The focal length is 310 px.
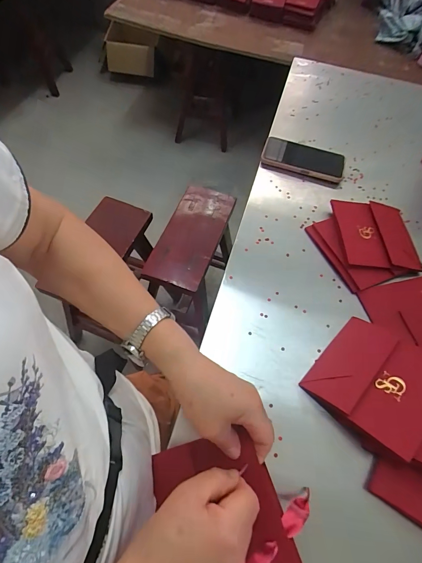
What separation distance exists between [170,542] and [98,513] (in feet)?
0.19

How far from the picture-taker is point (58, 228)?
0.28 metres

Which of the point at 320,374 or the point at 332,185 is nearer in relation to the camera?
the point at 320,374

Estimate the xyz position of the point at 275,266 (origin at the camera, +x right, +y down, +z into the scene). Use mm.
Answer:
(107, -26, 515)

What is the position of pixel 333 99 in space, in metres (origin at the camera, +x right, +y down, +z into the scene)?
(0.293, -0.436, 0.742)

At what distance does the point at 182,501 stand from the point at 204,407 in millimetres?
74

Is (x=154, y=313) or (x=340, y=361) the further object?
(x=340, y=361)

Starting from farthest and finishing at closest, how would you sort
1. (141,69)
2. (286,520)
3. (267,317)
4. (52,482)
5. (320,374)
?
(141,69) > (267,317) > (320,374) > (286,520) > (52,482)

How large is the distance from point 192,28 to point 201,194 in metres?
0.92

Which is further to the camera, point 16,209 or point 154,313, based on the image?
point 154,313

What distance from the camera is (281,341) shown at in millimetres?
450

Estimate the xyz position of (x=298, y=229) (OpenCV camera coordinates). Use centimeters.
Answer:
(15.6, -9.3, 55.4)

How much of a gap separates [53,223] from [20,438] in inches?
7.01

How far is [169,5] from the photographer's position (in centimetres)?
137.2

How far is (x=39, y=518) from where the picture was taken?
0.19m

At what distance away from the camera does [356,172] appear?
2.075ft

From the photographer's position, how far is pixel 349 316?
0.47m

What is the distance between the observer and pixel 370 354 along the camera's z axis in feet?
1.38

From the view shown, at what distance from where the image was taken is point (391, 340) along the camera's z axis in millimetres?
431

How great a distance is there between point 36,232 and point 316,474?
0.42 meters

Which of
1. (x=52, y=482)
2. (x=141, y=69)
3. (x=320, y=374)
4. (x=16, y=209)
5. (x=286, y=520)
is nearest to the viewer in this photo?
(x=52, y=482)

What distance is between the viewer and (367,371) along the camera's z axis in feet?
1.34

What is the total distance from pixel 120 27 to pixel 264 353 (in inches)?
86.26
